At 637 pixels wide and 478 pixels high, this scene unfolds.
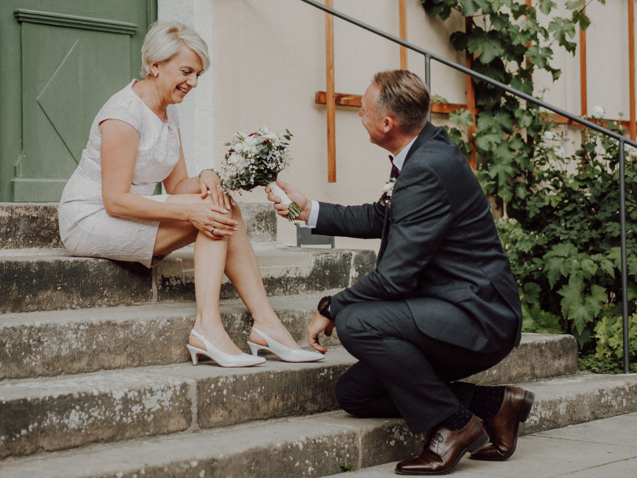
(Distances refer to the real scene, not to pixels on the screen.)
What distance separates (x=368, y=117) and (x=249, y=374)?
3.15 feet

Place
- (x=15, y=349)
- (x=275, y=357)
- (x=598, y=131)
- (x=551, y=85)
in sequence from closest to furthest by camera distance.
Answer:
(x=15, y=349) < (x=275, y=357) < (x=598, y=131) < (x=551, y=85)

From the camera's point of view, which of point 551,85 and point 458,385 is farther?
point 551,85

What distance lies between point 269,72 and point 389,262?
2.34 m

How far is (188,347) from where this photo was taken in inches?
140

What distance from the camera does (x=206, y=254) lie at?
141 inches

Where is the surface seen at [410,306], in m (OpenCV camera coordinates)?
(0.30, 0.22, 3.27)

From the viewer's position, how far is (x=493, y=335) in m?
3.30

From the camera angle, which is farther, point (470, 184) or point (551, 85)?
point (551, 85)

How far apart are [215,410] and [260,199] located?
85.2 inches

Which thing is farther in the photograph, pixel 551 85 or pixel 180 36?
pixel 551 85

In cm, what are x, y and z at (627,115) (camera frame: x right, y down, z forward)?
(226, -90, 741)

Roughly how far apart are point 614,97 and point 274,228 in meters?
3.47

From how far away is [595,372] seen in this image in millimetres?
4852

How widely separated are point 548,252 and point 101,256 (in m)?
2.82

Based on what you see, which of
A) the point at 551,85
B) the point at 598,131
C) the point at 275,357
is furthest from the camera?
the point at 551,85

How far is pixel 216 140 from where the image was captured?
5135 mm

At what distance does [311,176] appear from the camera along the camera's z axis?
5.51m

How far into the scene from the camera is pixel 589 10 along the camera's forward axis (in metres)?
7.18

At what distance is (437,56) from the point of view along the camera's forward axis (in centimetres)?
491

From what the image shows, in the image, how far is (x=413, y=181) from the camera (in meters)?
3.22

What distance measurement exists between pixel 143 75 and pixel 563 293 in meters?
2.47

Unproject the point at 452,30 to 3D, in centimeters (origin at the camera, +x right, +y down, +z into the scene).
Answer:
(84, -131, 630)
